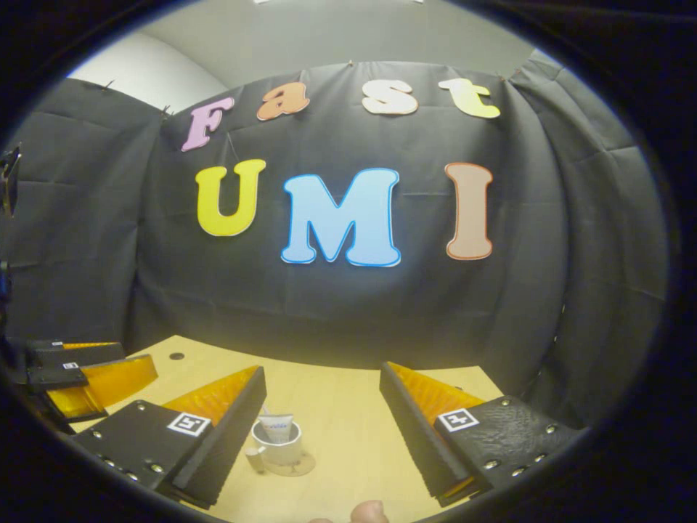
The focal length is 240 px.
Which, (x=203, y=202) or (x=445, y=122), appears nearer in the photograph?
(x=445, y=122)

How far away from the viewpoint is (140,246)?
2.717ft

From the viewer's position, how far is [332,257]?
26.58 inches

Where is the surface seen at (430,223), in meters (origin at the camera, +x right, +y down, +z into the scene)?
(0.230, -0.120, 0.614)

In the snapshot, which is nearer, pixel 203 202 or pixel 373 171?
pixel 373 171

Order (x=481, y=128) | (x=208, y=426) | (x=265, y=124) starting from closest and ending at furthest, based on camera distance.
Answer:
(x=208, y=426) → (x=481, y=128) → (x=265, y=124)

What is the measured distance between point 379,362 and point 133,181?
147.2 cm

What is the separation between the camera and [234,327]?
722mm

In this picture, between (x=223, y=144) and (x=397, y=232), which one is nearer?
(x=397, y=232)

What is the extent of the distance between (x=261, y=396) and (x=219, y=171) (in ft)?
3.132

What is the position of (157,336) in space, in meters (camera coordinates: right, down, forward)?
(-0.898, 0.407, 0.782)

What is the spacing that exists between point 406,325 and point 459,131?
0.738 meters

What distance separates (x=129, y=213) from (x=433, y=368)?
1.512 metres

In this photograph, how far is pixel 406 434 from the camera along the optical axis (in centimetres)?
8.5

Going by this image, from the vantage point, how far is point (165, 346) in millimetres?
604

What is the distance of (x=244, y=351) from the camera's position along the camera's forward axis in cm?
70.7

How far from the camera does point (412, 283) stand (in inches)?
24.57

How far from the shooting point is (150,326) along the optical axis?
79.1 cm

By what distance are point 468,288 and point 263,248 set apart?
2.130 feet

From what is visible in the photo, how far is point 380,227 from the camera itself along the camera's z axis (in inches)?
25.32

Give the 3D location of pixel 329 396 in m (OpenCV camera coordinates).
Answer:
(-0.037, 0.383, 0.493)

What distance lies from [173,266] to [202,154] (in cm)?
59.1

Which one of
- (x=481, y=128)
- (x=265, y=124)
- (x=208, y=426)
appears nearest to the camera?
(x=208, y=426)
